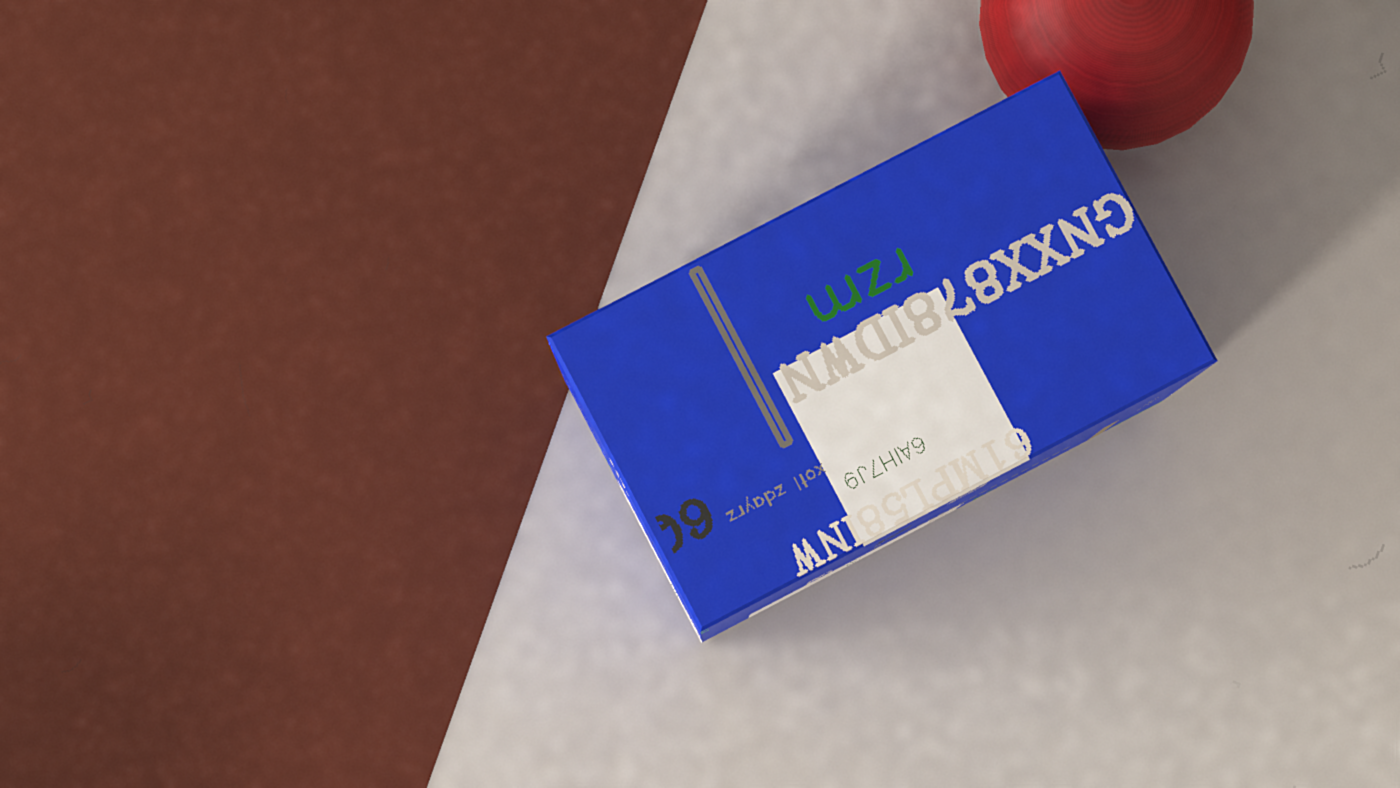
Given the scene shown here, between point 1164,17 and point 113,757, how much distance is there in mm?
297

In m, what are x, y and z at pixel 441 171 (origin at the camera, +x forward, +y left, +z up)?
(0.764, 0.062, 0.053)

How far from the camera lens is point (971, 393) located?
67.1 centimetres

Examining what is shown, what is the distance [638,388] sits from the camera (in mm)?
672

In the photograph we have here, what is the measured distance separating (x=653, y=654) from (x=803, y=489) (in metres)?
0.098

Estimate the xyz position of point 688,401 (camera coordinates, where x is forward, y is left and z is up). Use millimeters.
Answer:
(671, 2, -2)

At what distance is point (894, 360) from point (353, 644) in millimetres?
161

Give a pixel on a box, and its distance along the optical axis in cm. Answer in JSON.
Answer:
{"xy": [881, 355], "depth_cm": 67.2}

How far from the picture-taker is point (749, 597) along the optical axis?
2.188ft

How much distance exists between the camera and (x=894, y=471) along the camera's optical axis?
0.670 m

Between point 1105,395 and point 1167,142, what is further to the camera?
point 1167,142

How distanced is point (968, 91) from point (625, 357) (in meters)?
0.139

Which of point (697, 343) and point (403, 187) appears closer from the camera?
point (697, 343)

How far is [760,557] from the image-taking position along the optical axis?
0.668m

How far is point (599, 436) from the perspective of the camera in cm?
67.1

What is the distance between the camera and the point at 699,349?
0.672m

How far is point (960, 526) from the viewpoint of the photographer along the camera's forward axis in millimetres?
755
